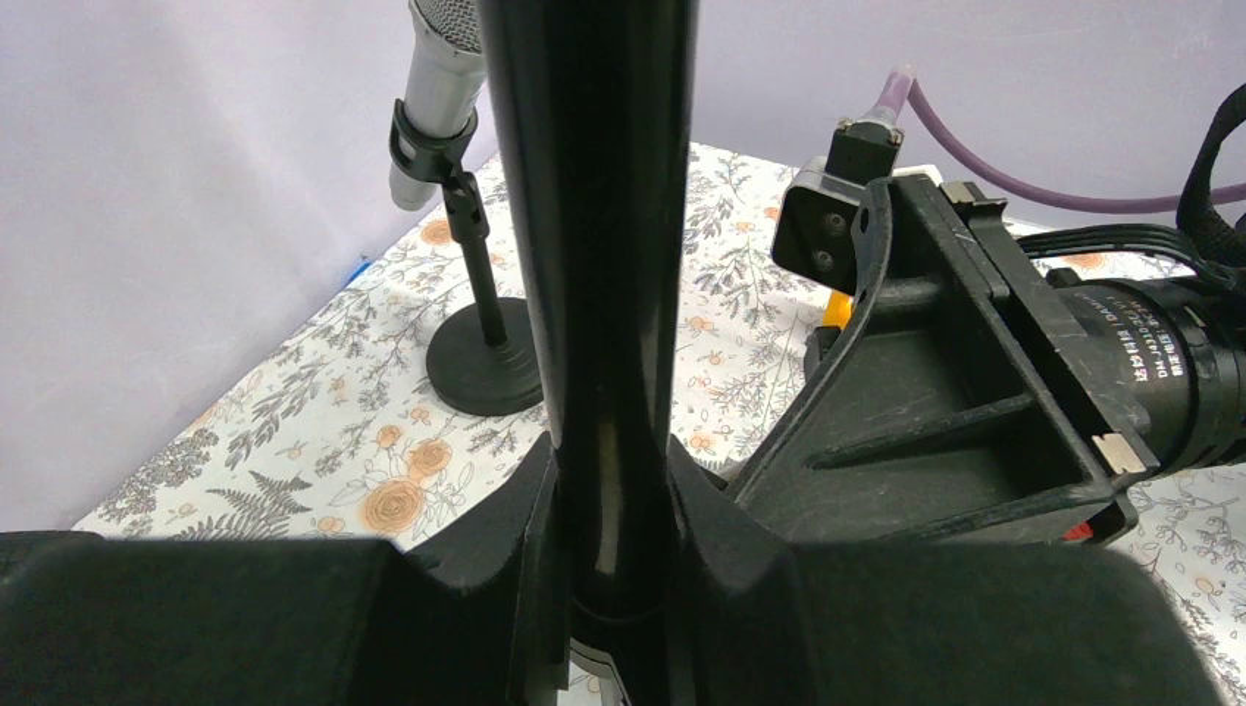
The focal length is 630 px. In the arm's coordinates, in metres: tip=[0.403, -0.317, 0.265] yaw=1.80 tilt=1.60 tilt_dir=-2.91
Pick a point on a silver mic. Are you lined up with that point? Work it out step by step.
Silver mic: at (447, 62)
Where the gripper would land if it went straight down: below the picture
Offset right in the picture ≈ -0.074 m
Offset up in the picture ≈ 0.188 m
Picture right, in the arm's axes = (cos(yaw), sin(yaw)) = (cos(1.80), sin(1.80)) = (-0.227, 0.974)
Picture up, in the arm's axes = (-sin(yaw), cos(yaw)) = (-0.974, -0.227)
Move = offset right × picture right + offset up × picture up = -0.074 × (-0.227, 0.974) + 0.188 × (-0.974, -0.227) = (-0.166, -0.115) m
Target = tip + move = (0.403, -0.317) + (-0.166, -0.115) = (0.237, -0.432) m
Length of the move = √((-0.166)² + (-0.115)²) = 0.202 m
Lined up (within 0.02 m)? 0.202 ≥ 0.02, so no
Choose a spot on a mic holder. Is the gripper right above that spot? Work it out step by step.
Mic holder: at (482, 349)
Where the gripper would land if it went straight down: below the picture
Offset right in the picture ≈ -0.114 m
Offset up in the picture ≈ 0.242 m
Picture right, in the arm's axes = (cos(yaw), sin(yaw)) = (cos(1.80), sin(1.80)) = (-0.227, 0.974)
Picture up, in the arm's axes = (-sin(yaw), cos(yaw)) = (-0.974, -0.227)
Move = offset right × picture right + offset up × picture up = -0.114 × (-0.227, 0.974) + 0.242 × (-0.974, -0.227) = (-0.210, -0.166) m
Target = tip + move = (0.403, -0.317) + (-0.210, -0.166) = (0.193, -0.483) m
Length of the move = √((-0.210)² + (-0.166)²) = 0.268 m
Lined up (within 0.02 m)? 0.268 ≥ 0.02, so no
